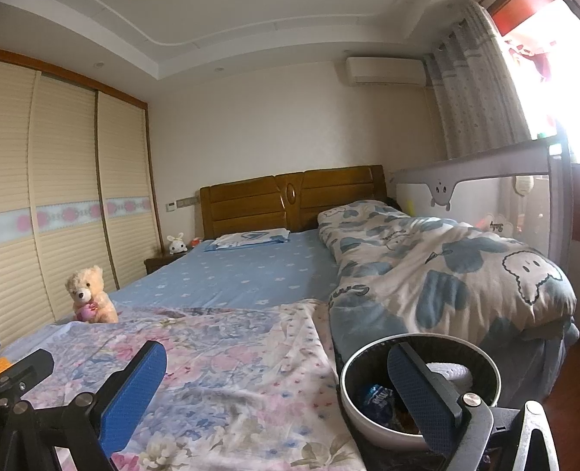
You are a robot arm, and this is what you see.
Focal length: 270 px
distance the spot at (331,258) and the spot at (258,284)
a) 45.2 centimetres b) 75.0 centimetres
a
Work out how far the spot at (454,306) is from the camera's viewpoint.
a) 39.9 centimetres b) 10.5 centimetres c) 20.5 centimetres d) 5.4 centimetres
a
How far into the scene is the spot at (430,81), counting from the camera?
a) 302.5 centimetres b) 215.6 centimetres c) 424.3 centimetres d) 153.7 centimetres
b
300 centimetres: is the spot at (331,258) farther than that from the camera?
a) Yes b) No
b
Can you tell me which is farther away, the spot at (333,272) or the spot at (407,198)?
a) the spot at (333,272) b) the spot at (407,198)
b
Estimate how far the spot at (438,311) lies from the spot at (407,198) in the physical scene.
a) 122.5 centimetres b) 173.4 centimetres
b
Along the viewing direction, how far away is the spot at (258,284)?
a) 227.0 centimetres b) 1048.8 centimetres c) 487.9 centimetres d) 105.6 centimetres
d
